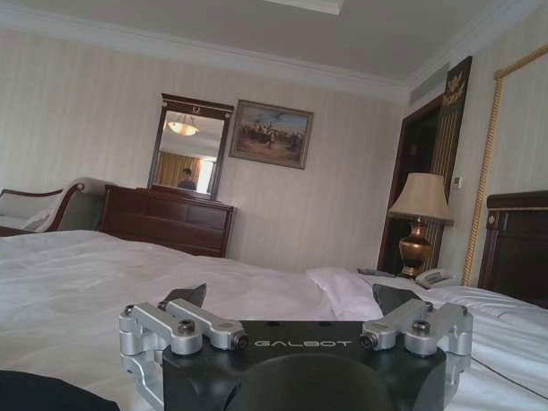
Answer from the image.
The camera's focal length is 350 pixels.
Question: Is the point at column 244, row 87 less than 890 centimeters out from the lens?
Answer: Yep.

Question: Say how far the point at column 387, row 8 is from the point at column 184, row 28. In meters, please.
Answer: 1.891

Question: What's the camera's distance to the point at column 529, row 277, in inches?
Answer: 63.6

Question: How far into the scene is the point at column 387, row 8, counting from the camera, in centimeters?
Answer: 259.8

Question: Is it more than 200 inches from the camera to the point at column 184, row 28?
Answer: Nope.

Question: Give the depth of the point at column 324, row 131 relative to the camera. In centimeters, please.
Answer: 372.3

